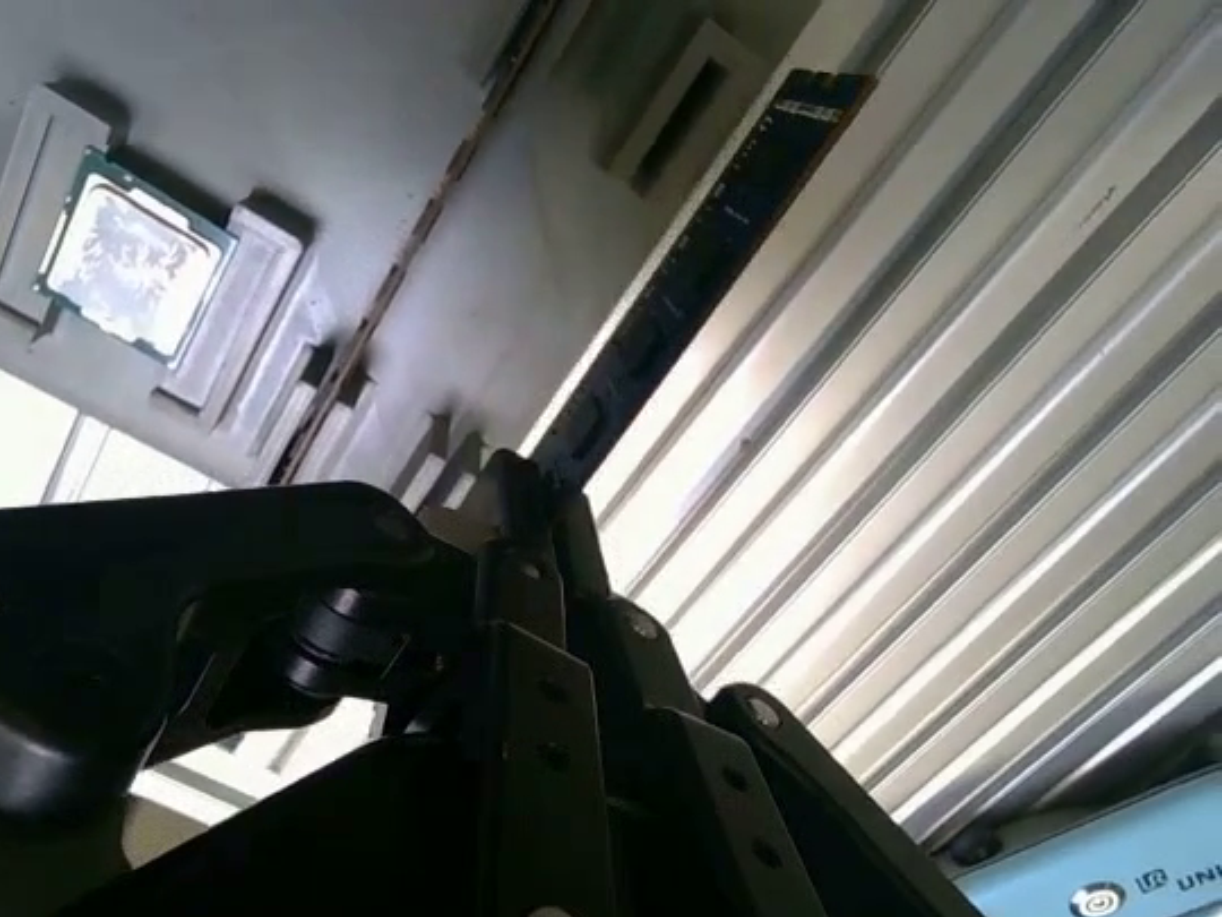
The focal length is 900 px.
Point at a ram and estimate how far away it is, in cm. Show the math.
Position in the image: (707, 247)
Endpoints: (549, 470), (837, 75)
Apparent span = sqrt((837 - 549)^2 + (470 - 75)^2) = 489 px
Actual span ≈ 7.1 cm
Distance from the camera = focal length * actual span / apparent span = 900 * 7.1 / 489 = 13.1 cm
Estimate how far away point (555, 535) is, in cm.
13.7
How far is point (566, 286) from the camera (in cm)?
22.1
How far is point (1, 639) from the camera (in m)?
0.070
